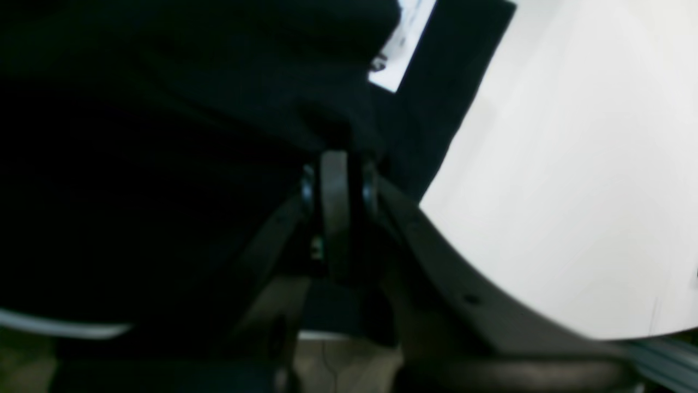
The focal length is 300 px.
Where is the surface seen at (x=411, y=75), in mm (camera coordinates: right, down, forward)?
(38, -76, 186)

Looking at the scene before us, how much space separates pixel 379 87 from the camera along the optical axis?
0.585 ft

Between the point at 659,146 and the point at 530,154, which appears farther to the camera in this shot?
the point at 659,146

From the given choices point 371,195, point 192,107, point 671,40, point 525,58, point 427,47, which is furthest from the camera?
point 671,40

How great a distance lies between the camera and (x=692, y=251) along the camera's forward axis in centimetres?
40.0

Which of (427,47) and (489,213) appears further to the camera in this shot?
(489,213)

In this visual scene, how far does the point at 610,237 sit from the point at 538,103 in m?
0.18

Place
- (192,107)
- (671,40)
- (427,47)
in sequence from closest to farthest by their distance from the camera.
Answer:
(192,107) → (427,47) → (671,40)

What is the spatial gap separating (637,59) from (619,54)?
3.3 cm

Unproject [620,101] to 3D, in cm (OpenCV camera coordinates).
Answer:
(27.0, -9.6, 29.5)

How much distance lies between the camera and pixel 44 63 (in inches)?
4.63

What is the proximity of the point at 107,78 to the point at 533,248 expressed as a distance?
1.048 feet

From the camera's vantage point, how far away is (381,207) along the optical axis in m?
0.09

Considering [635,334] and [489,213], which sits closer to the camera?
[489,213]

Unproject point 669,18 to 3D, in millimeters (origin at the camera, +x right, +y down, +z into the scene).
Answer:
(348, -195, 316)

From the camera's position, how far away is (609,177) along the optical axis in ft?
0.99

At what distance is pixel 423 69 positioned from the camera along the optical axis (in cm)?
18.8

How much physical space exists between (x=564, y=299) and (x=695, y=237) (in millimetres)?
282

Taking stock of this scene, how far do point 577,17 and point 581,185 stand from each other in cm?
15.1

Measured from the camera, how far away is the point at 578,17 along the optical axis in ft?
0.85

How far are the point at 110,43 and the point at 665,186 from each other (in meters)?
0.53

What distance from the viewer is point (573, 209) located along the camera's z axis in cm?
28.6

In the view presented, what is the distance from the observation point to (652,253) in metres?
0.35
